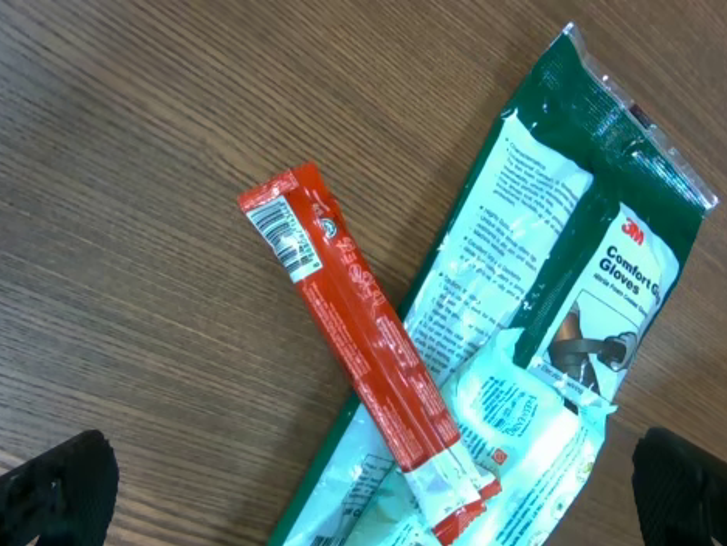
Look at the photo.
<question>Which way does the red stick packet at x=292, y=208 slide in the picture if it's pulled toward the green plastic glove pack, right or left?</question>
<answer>right</answer>
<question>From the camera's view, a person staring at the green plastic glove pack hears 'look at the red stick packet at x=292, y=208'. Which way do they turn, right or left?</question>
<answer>left</answer>
